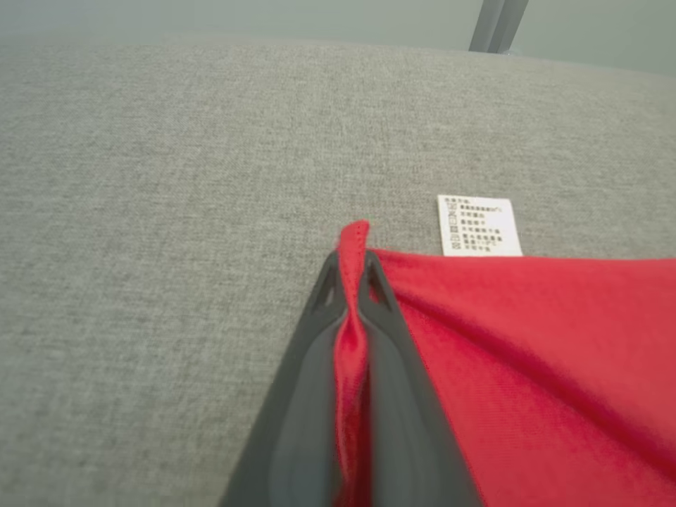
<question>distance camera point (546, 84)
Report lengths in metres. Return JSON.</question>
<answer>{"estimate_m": 0.182}</answer>
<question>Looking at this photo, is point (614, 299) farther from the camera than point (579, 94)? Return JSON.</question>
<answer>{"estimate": false}</answer>
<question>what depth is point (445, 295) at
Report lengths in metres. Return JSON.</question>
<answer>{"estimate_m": 0.097}</answer>
